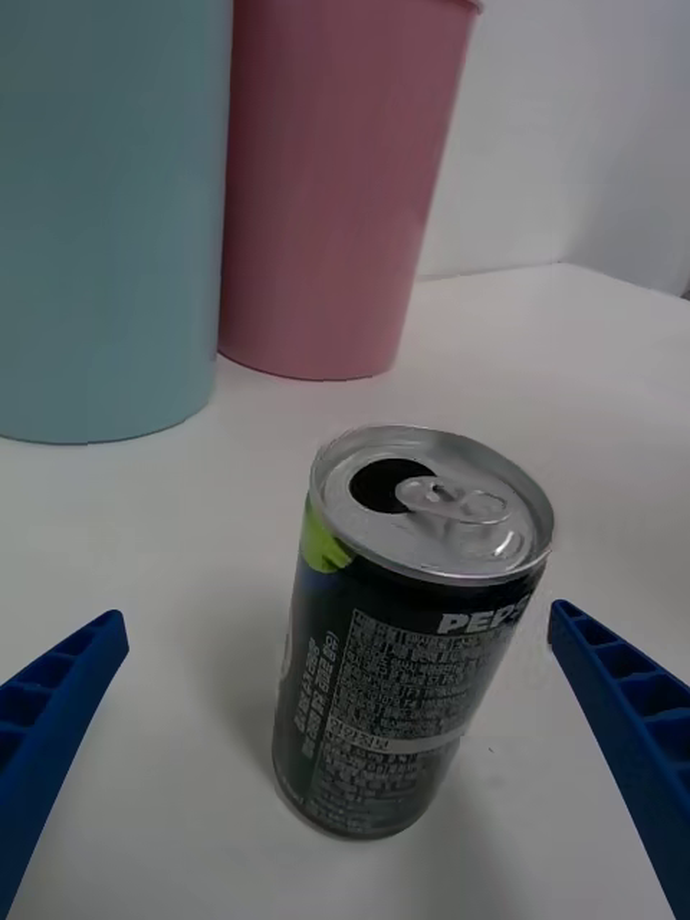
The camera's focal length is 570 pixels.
Looking at the picture, what's the actual width of the can?
(a) 0.033 m (b) 0.021 m (c) 0.049 m
(c) 0.049 m
Camera-to-can range?
(a) 0.399 m (b) 0.109 m (c) 0.208 m (d) 0.057 m
(b) 0.109 m
What is the true length of the can, not its size in pixels?
(a) 0.054 m (b) 0.026 m (c) 0.112 m
(c) 0.112 m
